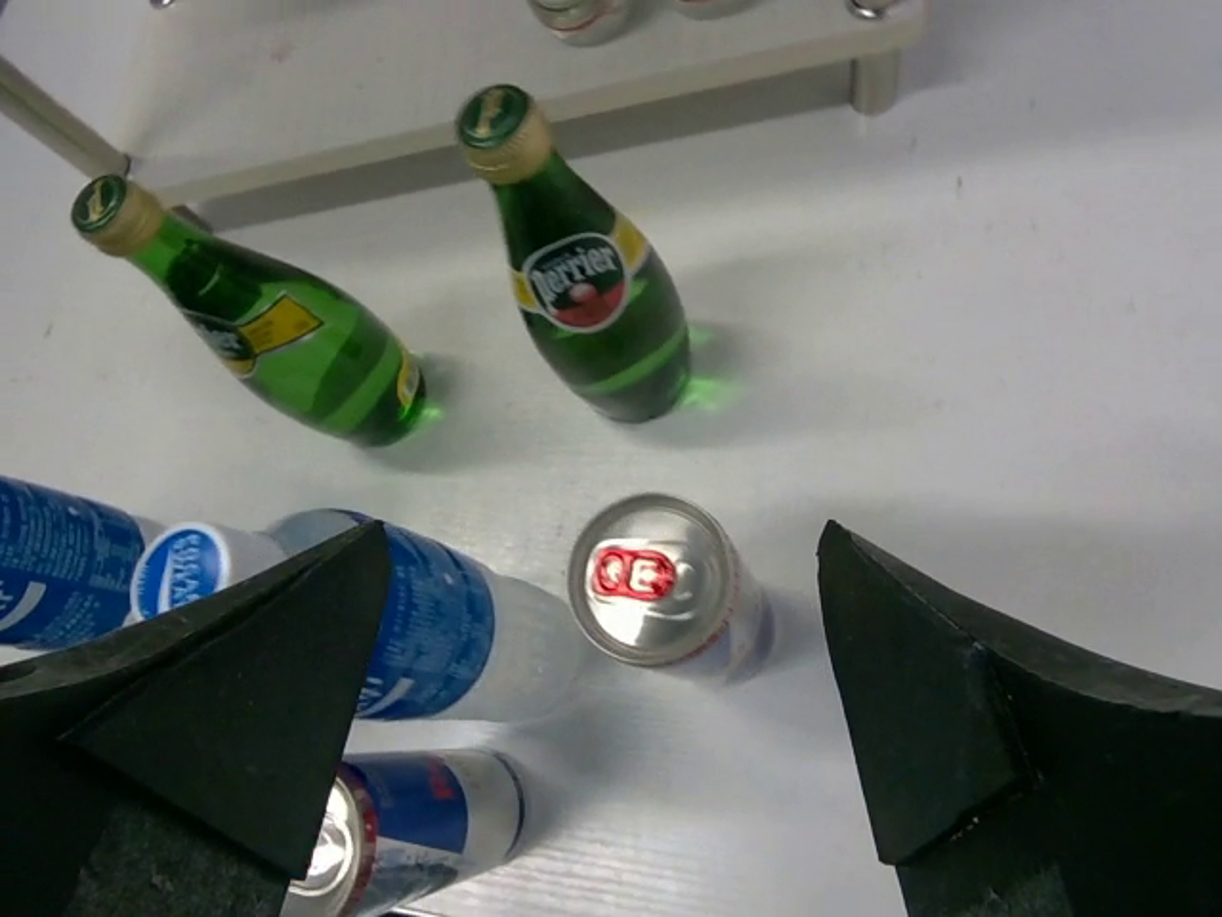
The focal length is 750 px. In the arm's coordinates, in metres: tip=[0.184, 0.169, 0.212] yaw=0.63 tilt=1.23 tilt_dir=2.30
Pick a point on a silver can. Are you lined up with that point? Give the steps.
Silver can: at (663, 593)
Where the gripper would land if lowered vertically: (683, 602)
Offset right in the image ≈ -0.005 m
Offset up in the image ≈ 0.003 m
Image right, in the arm's axes = (cos(yaw), sin(yaw)) = (cos(0.63), sin(0.63)) = (0.808, 0.589)
Image up, in the arm's axes = (-sin(yaw), cos(yaw)) = (-0.589, 0.808)
Move = offset right × image right + offset up × image up = -0.005 × (0.808, 0.589) + 0.003 × (-0.589, 0.808) = (-0.006, -0.001) m
Target = tip + move = (0.184, 0.169) + (-0.006, -0.001) = (0.178, 0.168) m
Length of the move = √((-0.006)² + (-0.001)²) = 0.006 m
Lined up (within 0.02 m)? 0.006 < 0.02, so yes
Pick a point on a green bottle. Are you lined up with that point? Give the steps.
Green bottle: at (302, 344)
Where the gripper would land if lowered vertically: (683, 602)
Offset right in the image ≈ -0.180 m
Offset up in the image ≈ 0.127 m
Image right, in the arm's axes = (cos(yaw), sin(yaw)) = (cos(0.63), sin(0.63)) = (0.808, 0.589)
Image up, in the arm's axes = (-sin(yaw), cos(yaw)) = (-0.589, 0.808)
Move = offset right × image right + offset up × image up = -0.180 × (0.808, 0.589) + 0.127 × (-0.589, 0.808) = (-0.220, -0.003) m
Target = tip + move = (0.184, 0.169) + (-0.220, -0.003) = (-0.036, 0.166) m
Length of the move = √((-0.220)² + (-0.003)²) = 0.220 m
Lined up (within 0.02 m)? 0.220 ≥ 0.02, so no
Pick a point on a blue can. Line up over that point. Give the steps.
Blue can: at (69, 549)
Where the gripper would land if lowered vertically: (683, 602)
Offset right in the image ≈ -0.245 m
Offset up in the image ≈ 0.030 m
Image right, in the arm's axes = (cos(yaw), sin(yaw)) = (cos(0.63), sin(0.63)) = (0.808, 0.589)
Image up, in the arm's axes = (-sin(yaw), cos(yaw)) = (-0.589, 0.808)
Move = offset right × image right + offset up × image up = -0.245 × (0.808, 0.589) + 0.030 × (-0.589, 0.808) = (-0.216, -0.120) m
Target = tip + move = (0.184, 0.169) + (-0.216, -0.120) = (-0.032, 0.049) m
Length of the move = √((-0.216)² + (-0.120)²) = 0.247 m
Lined up already (within 0.02 m)? 0.247 ≥ 0.02, so no
